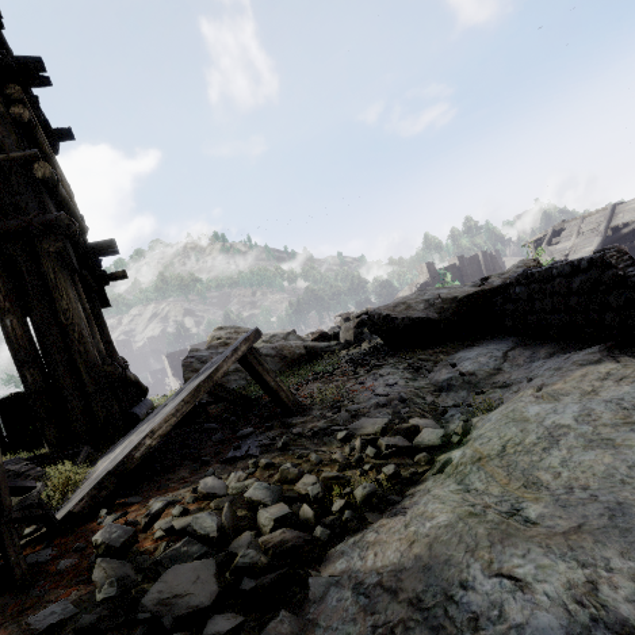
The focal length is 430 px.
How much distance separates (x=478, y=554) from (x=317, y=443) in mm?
1862

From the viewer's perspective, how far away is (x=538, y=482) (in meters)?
1.88

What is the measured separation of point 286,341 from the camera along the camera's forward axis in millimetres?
8698

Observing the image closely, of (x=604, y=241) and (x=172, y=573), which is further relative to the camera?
(x=604, y=241)

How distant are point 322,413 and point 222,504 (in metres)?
1.72

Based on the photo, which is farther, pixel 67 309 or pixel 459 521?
pixel 67 309

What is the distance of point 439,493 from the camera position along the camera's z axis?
206cm

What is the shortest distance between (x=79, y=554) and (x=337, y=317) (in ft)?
108

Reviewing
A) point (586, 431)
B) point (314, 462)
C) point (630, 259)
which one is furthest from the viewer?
point (630, 259)

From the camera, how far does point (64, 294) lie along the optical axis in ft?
18.3

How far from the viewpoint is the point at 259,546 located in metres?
1.84

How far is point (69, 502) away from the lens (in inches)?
106

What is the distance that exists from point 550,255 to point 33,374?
118ft

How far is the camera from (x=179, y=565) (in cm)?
162

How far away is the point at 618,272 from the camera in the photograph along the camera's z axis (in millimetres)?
3562

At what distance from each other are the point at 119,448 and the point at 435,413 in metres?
2.59

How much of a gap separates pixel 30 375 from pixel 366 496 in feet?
16.3

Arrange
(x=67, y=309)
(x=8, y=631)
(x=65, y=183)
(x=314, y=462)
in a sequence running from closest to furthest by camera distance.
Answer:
(x=8, y=631)
(x=314, y=462)
(x=67, y=309)
(x=65, y=183)

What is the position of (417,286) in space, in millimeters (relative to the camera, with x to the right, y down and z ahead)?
(9864, -2835, 42947)

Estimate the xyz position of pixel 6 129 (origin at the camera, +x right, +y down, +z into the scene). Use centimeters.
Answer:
(-394, -235, 570)

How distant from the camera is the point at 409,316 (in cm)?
626

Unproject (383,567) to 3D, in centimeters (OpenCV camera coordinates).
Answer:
(25, 95, 156)

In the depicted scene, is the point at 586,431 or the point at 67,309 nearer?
the point at 586,431
